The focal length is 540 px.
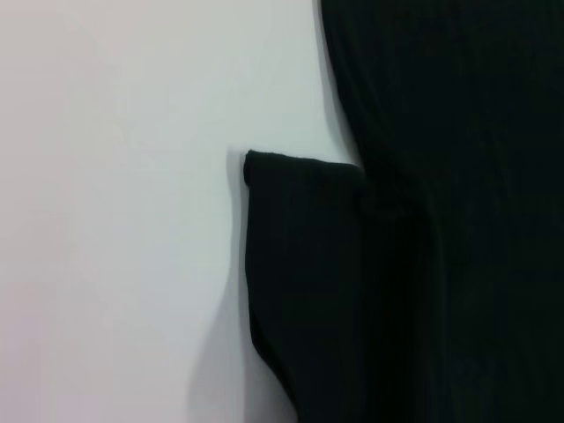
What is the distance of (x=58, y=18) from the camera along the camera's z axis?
24.4 centimetres

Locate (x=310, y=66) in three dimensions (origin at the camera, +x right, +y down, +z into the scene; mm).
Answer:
(20, -87, 316)

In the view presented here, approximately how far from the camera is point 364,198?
28.6cm

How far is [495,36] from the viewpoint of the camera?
43.1 cm

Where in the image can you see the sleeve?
[309, 263]

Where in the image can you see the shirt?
(304, 247)

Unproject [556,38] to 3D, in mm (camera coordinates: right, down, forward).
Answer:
(251, -158, 486)

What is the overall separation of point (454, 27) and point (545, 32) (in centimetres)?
13.9

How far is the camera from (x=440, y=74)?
36.3 centimetres

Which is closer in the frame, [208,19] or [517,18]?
[208,19]

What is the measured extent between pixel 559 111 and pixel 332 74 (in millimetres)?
220

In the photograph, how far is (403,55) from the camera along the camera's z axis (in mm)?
350

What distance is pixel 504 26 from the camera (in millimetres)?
445

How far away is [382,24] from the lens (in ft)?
1.162

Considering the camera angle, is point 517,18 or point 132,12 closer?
point 132,12

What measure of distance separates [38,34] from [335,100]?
159 mm

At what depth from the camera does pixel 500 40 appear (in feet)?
1.417

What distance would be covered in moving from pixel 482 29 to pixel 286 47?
0.197 metres
